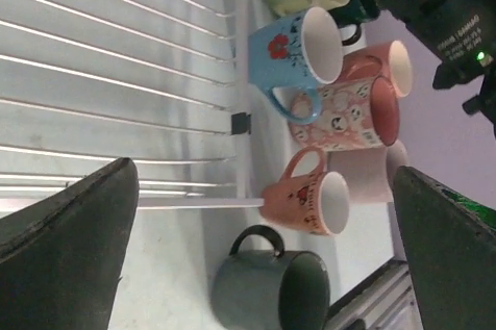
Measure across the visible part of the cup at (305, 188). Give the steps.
True size ≈ 8.3 cm
Opposite edges: (277, 182), (348, 198)
Size in the image = √((348 − 277)² + (198 − 182)²) = 73 px
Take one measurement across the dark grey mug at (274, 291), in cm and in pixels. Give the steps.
True size ≈ 11.8 cm
Opposite edges: (222, 265), (326, 317)
Size in the image = √((326 − 222)² + (317 − 265)²) = 116 px
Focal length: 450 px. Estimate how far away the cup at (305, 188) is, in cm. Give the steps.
Depth = focal length × true size ÷ size in the image = 450 × 8.3 ÷ 73 = 51.2 cm
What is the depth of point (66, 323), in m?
0.099
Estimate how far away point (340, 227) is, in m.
0.492
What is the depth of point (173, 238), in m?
0.417
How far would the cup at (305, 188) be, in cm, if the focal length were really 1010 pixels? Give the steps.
Depth = focal length × true size ÷ size in the image = 1010 × 8.3 ÷ 73 = 114.8 cm
